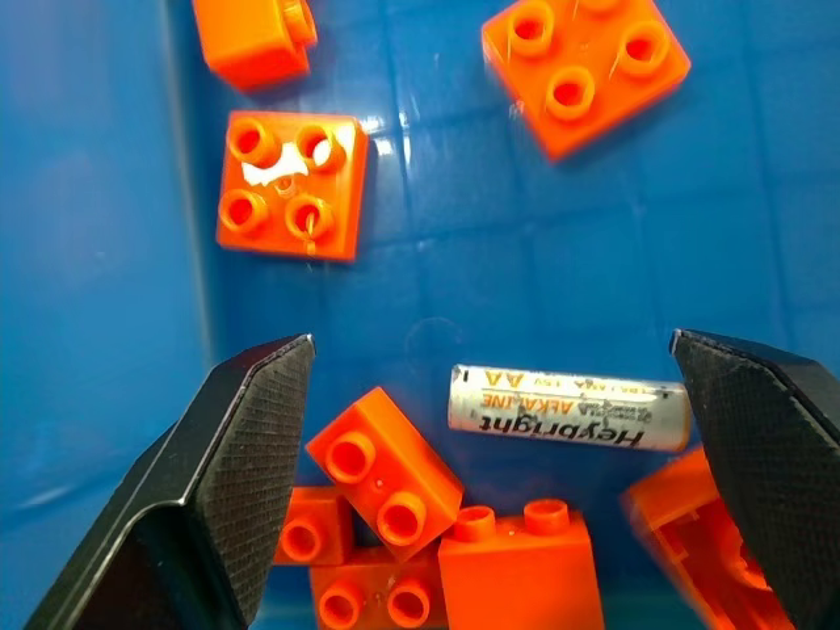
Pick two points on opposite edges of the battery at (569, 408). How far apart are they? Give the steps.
Real size ~ 1.4 cm
Edges: (567, 441), (573, 375)
Size in pixels = sqrt((573 - 567)**2 + (441 - 375)**2) = 66 px
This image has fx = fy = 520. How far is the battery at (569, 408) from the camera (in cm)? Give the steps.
Depth = focal length * real size / size in pixels = 520 * 1.4 / 66 = 11.0 cm
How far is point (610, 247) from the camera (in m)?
0.114
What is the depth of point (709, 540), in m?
0.097
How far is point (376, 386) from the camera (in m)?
0.122
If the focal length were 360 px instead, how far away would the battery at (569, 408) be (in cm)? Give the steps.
Depth = focal length * real size / size in pixels = 360 * 1.4 / 66 = 7.6 cm
